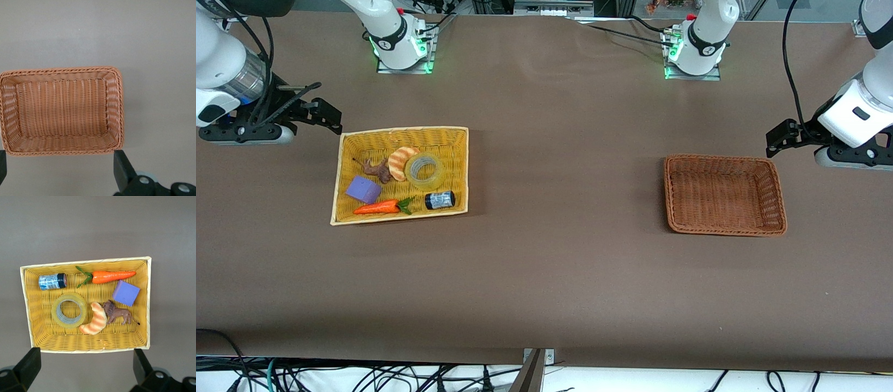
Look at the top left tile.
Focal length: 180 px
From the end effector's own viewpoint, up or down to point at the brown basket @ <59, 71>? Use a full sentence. In this camera frame, the fingers aim at the brown basket @ <59, 71> once they move up.
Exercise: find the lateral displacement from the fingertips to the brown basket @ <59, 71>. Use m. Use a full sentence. The left-right offset of the brown basket @ <59, 71> with respect to the end effector is 0.025m left.
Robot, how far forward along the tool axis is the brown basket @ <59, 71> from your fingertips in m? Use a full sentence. Projected onto the approach axis, the distance from the fingertips to the brown basket @ <59, 71> comes to 0.332m.
